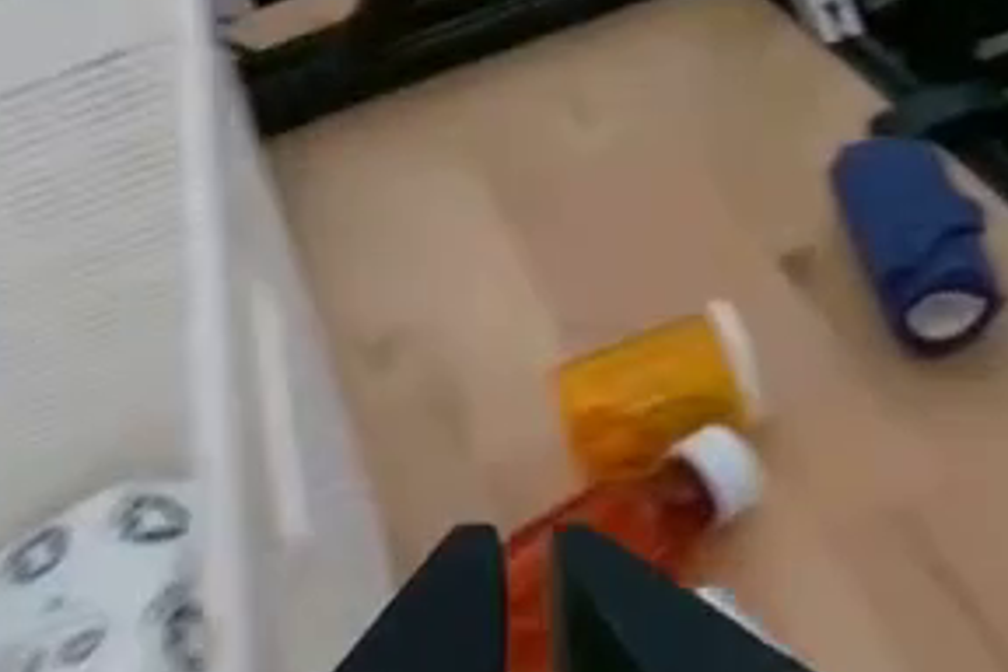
If I put my fingers on the right side of the red bottle near 666,505, from the camera's view, are they between the red bottle near 666,505 and the dark blue bandage roll?

yes

Reading the photo as a north-up map, which of the dark blue bandage roll or the red bottle near 666,505 would you reach first when walking in from its southern edge?

the red bottle

Taking x as the pixel column, increasing rightward, which object would argmax over x return: the red bottle near 666,505 or the dark blue bandage roll?

the dark blue bandage roll

